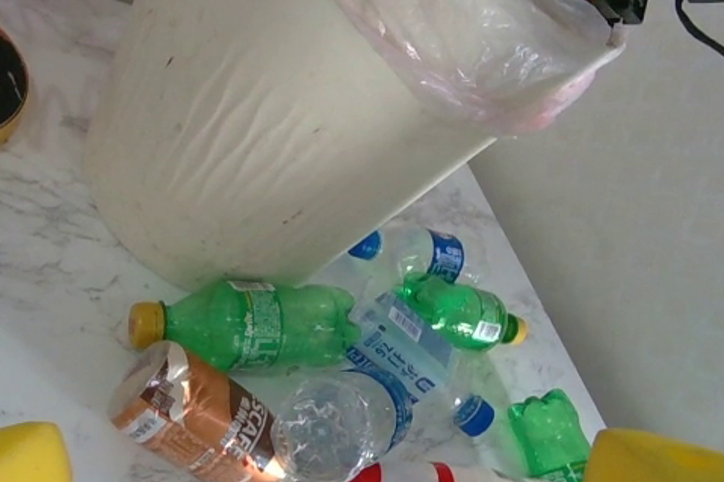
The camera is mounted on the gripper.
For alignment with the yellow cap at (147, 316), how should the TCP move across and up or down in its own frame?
left by 11.5 centimetres; down by 13.6 centimetres
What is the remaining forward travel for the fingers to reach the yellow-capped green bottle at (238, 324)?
24.9 centimetres
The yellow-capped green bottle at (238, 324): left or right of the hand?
left
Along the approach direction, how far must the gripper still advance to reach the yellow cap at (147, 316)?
24.1 centimetres
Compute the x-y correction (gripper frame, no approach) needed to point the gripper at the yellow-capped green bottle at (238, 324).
left by 6.0 centimetres; down by 14.6 centimetres
